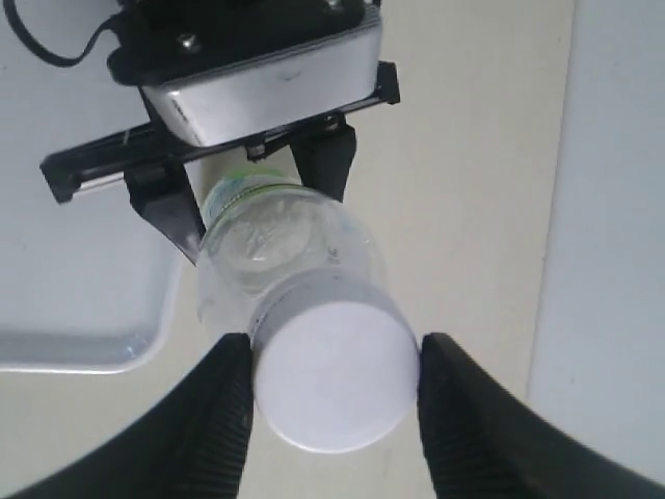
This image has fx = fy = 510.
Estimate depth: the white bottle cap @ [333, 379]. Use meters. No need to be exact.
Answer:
It's roughly 0.10 m from the lens.
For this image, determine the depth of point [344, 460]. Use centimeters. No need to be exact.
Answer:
Depth: 10 cm.
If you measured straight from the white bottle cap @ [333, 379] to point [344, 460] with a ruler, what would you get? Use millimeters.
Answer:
I get 15 mm.
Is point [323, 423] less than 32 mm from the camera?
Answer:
nope
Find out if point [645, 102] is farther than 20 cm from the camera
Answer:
yep
